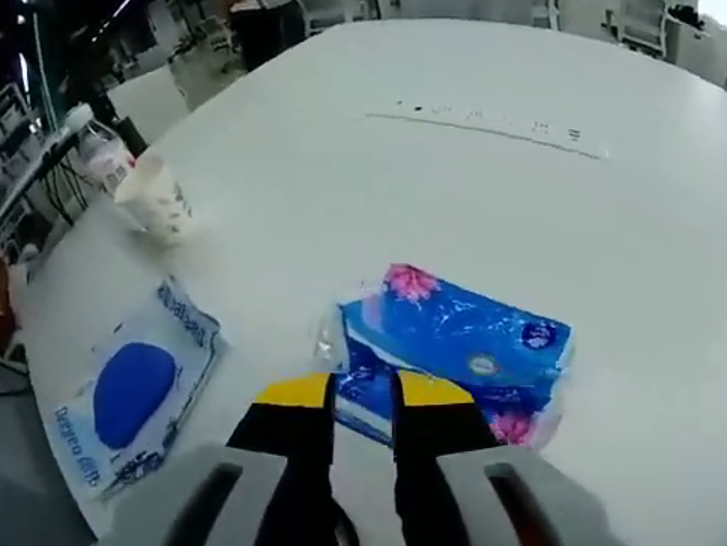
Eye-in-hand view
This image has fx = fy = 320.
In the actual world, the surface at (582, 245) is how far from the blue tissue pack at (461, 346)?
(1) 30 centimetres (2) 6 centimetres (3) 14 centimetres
(3)

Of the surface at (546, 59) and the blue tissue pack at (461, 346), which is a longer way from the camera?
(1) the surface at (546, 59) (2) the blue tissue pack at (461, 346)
(1)

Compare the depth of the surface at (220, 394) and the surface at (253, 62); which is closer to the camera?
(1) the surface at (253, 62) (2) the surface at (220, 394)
(2)

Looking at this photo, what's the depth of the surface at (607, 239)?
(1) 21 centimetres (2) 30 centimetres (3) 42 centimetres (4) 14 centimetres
(1)

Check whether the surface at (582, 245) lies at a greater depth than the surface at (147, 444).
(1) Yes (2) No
(1)

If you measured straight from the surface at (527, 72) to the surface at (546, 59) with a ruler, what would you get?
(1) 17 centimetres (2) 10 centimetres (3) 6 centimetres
(2)

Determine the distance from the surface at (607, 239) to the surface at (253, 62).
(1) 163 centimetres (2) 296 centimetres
(2)

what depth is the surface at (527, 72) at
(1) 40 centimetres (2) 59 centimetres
(1)

